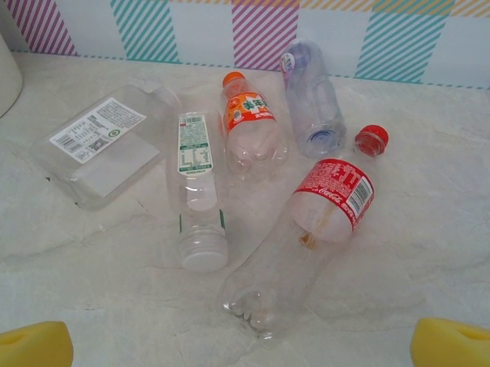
Laterally, the white printed label at x=100, y=147 lies away from the gripper tips by 13.5 cm to the left.
The camera is separated from the white printed label at x=100, y=147 by 33.4 cm.
